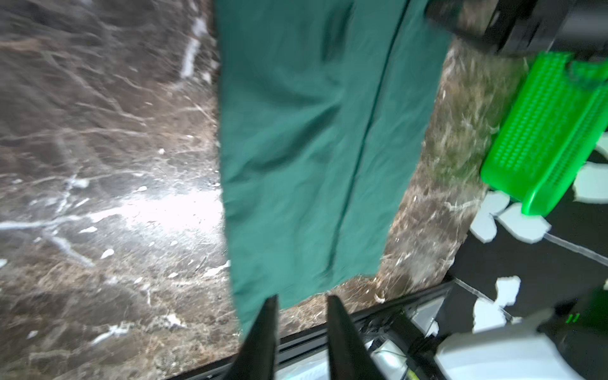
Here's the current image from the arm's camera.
(1) gripper pushed 40 cm where it points... still short of the green cloth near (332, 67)? Return a boolean.
Solution: false
(2) Is the marble to the gripper's left or to its right?
Solution: left
(3) how much to nudge the hand left or right for the green cloth
Measure in cm. Use signs: + is right.
Solution: 3.0
